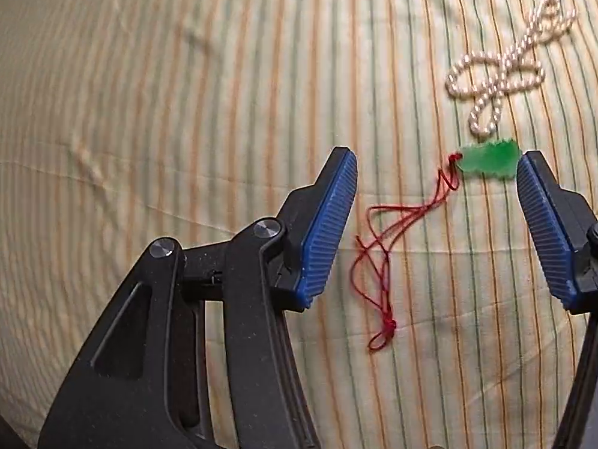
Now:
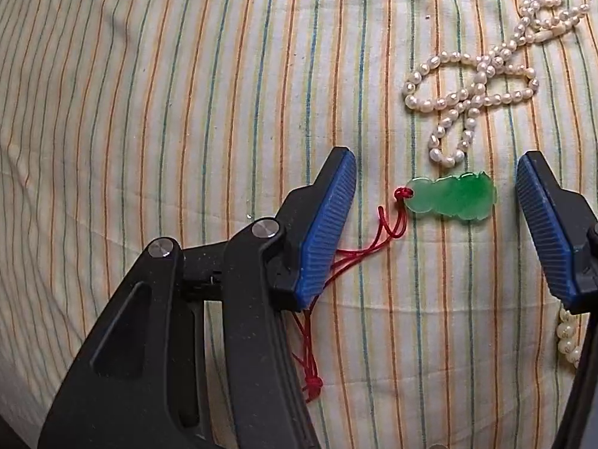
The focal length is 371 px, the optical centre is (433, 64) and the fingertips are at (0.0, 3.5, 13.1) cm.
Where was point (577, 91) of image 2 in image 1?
[575, 78]
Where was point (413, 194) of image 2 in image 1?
[462, 157]
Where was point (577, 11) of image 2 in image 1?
[569, 18]
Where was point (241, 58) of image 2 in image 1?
[316, 63]
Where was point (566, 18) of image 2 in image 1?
[561, 24]
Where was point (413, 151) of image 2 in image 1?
[458, 126]
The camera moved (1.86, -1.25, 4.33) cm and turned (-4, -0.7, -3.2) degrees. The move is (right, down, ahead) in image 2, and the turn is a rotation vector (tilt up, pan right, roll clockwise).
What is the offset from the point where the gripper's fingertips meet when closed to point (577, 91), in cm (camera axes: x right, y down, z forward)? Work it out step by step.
Match in image 1: (575, 78)
Lens distortion: small
Without the rotation = (575, 78) rotated by (4, 0.7, 3.2) degrees = (580, 60)
Disparity in y = 60 - 91 = -31 px
Pixels from centre = 60 - 64 = -4 px
Depth = (focal length * move down - pixels from centre * move ahead) / disparity = (371 * (-1.25) - (-4) * 4.33) / (-31) = (-463.75 - (-17.32)) / (-31) = -446.43 / (-31) = 14.4 cm
Right of the camera ≈ 5.9 cm
Down from the camera ≈ 1.1 cm
From the fingertips = (right, down, depth) - fingertips = (5.9, 1.1, 14.4) - (0.0, 3.5, 13.1) = (5.9, -2.4, 1.3) cm
Between the fingers? no
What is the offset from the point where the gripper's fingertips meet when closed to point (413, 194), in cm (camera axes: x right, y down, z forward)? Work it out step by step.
Match in image 1: (462, 157)
Lens distortion: small
Without the rotation = (462, 157) rotated by (4, 0.7, 3.2) degrees = (462, 132)
Disparity in y = 132 - 194 = -62 px
Pixels from centre = 132 - 64 = 68 px
Depth = (focal length * move down - pixels from centre * move ahead) / disparity = (371 * (-1.25) - 68 * 4.33) / (-62) = (-463.75 - 294.44) / (-62) = -758.19 / (-62) = 12.2 cm
Right of the camera ≈ -0.7 cm
Down from the camera ≈ 4.5 cm
From the fingertips = (right, down, depth) - fingertips = (-0.7, 4.5, 12.2) - (0.0, 3.5, 13.1) = (-0.7, 1.0, -0.9) cm
Between the fingers? yes
